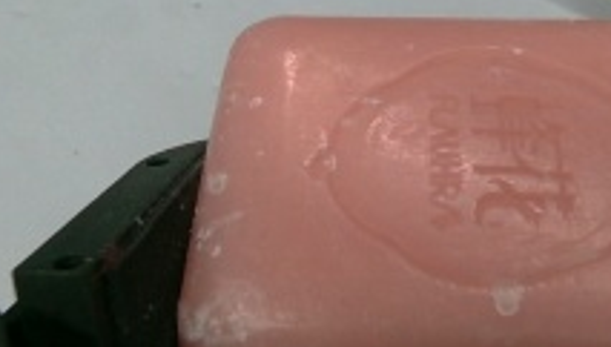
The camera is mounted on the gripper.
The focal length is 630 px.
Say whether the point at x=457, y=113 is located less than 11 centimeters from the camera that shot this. Yes.
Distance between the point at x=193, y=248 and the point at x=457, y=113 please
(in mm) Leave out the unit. 35
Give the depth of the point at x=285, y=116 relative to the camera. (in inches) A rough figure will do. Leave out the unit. 3
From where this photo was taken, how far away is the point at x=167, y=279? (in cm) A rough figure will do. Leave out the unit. 8
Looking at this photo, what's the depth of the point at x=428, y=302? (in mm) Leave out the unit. 66
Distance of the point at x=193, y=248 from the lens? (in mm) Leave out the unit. 77
